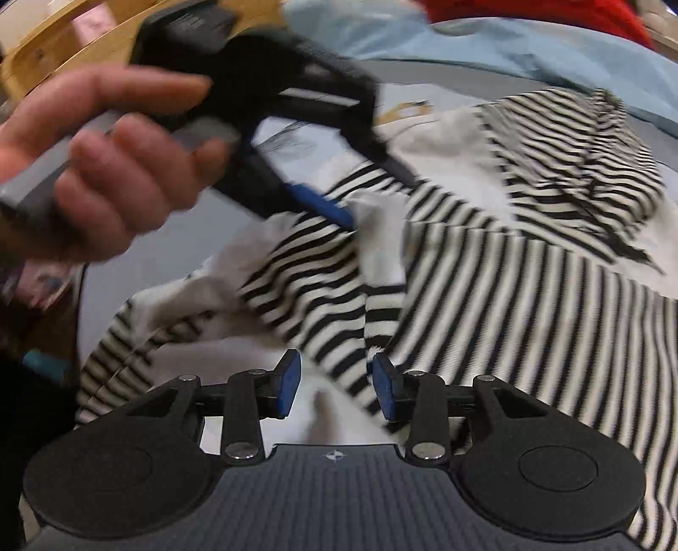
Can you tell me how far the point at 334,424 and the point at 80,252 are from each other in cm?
16.4

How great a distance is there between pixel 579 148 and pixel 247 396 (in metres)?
0.39

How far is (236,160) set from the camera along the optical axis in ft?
0.66

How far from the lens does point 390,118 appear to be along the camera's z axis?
0.42 m

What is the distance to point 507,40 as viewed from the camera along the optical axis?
443mm

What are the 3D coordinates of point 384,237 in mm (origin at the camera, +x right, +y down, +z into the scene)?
(37, -37, 240)

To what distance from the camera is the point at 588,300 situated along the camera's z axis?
174mm

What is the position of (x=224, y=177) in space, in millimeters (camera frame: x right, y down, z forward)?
(-82, -79, 213)

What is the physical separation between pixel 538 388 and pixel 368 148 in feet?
0.59

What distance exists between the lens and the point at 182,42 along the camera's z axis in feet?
0.39

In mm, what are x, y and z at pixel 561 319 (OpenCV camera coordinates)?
(152, 23, 175)

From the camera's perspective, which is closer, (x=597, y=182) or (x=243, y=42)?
(x=243, y=42)

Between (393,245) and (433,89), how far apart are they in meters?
0.41

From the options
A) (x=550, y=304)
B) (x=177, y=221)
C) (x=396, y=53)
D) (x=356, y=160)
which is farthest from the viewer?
(x=396, y=53)

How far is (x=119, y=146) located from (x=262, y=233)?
0.20m

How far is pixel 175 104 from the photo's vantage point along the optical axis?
0.12 m

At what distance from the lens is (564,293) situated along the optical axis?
0.18 m

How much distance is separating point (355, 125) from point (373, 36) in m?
0.75

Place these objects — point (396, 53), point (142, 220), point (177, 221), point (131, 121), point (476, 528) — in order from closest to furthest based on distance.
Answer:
point (476, 528) < point (131, 121) < point (142, 220) < point (177, 221) < point (396, 53)

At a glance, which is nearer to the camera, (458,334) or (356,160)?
(458,334)

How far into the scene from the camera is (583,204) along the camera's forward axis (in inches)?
8.70

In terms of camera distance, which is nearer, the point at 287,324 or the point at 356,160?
the point at 287,324

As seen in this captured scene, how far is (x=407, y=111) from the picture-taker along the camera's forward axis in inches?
16.83
